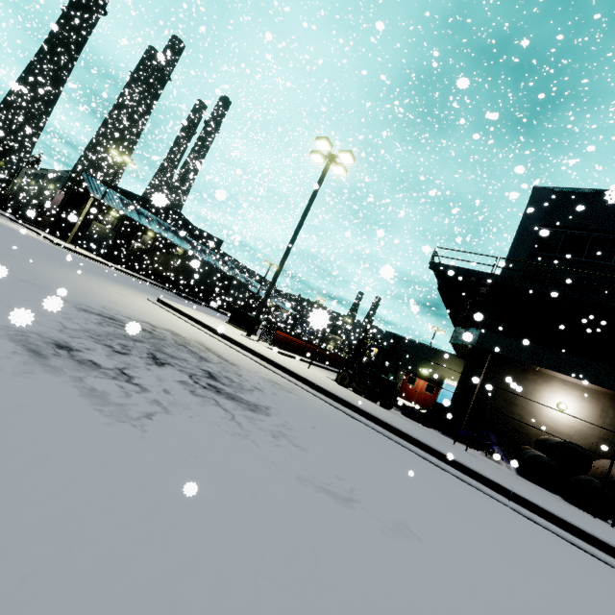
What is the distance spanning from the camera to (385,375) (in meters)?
26.2

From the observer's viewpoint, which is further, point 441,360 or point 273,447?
point 441,360

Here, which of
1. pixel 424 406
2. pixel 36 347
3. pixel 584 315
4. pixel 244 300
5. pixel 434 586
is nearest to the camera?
pixel 434 586

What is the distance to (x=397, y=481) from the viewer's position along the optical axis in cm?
432

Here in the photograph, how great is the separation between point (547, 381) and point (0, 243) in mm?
23920

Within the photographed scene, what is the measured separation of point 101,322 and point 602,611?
26.3ft

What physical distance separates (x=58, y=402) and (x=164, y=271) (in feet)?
117

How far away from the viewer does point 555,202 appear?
17688 mm

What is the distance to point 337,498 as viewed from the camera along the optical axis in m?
3.03

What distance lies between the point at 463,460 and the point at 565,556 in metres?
2.50

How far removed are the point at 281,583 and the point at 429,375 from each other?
26328 millimetres

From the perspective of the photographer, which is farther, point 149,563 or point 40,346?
point 40,346

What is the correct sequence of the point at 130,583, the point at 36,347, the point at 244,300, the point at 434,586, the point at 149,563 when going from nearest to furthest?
1. the point at 130,583
2. the point at 149,563
3. the point at 434,586
4. the point at 36,347
5. the point at 244,300

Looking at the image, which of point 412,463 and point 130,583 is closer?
point 130,583

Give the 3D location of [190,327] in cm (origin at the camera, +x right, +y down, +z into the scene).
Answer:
(-431, 73, 1134)

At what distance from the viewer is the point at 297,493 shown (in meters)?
2.77

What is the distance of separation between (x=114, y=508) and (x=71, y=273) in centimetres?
1254

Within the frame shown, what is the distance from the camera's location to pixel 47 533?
141cm

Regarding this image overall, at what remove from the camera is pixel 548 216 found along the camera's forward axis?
57.9 feet

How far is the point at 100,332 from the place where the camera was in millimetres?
5145

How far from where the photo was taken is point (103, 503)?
1.72 meters

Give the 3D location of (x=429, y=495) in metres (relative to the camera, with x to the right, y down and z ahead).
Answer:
(1.73, 2.68, 4.39)

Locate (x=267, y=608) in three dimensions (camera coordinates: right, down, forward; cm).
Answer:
(-20, 149, 152)
